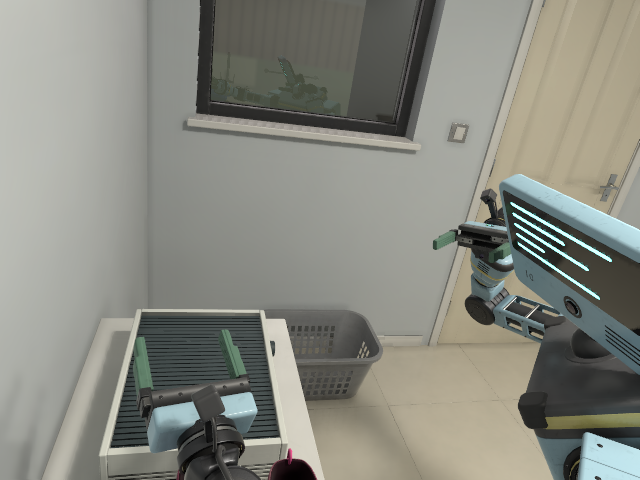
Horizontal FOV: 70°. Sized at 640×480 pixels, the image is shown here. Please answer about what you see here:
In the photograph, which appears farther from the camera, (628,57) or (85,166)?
(628,57)

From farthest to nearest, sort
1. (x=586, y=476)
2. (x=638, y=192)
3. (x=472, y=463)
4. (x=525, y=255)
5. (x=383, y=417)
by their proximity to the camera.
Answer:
(x=638, y=192) → (x=383, y=417) → (x=472, y=463) → (x=525, y=255) → (x=586, y=476)

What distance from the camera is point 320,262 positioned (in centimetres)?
220.1

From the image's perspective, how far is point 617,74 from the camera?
211.4 centimetres

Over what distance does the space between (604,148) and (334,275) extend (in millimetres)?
1497

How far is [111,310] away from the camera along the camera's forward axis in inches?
48.10

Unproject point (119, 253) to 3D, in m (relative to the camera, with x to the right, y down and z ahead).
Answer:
(-0.575, 0.039, 1.300)

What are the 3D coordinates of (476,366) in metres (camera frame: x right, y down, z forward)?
(0.853, 0.689, 2.470)

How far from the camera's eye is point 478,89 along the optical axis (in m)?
1.995

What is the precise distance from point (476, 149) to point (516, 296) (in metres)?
1.099

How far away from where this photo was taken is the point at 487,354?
2589 millimetres

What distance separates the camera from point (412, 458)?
184.4 centimetres

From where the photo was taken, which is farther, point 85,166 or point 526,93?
point 526,93

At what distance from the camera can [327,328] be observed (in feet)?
7.814

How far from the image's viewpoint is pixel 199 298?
84.45 inches

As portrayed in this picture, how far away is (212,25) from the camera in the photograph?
1.747 meters

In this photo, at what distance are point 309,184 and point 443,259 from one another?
33.02 inches

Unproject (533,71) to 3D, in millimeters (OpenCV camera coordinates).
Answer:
(949, -749, 2015)

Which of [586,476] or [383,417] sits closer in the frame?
[586,476]

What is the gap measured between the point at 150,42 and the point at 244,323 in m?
1.197

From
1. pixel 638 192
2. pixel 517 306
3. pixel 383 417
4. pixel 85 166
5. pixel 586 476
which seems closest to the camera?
pixel 586 476

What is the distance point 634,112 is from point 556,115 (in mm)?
431

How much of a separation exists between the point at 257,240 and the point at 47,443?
1.395 meters
